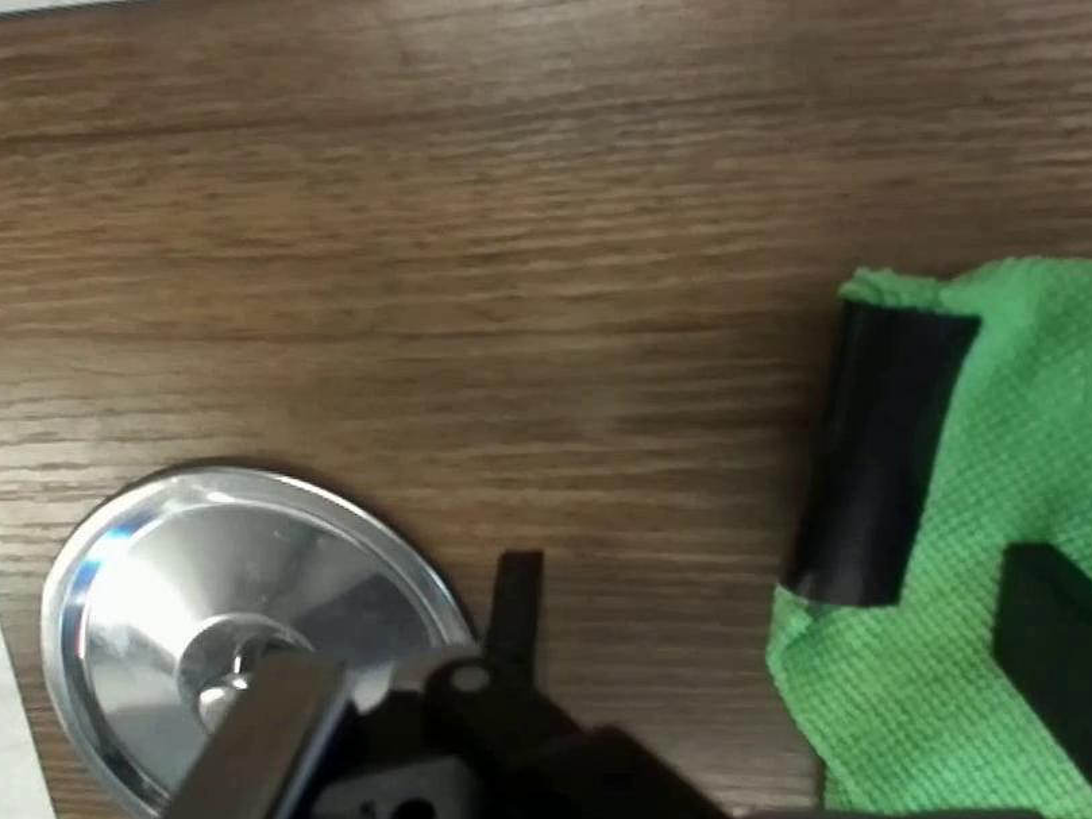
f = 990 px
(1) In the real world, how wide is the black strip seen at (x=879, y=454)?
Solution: 2.0 cm
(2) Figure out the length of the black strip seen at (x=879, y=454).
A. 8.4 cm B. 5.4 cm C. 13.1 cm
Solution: B.
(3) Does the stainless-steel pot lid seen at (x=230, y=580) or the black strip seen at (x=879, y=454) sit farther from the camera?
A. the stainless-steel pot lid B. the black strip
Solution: A.
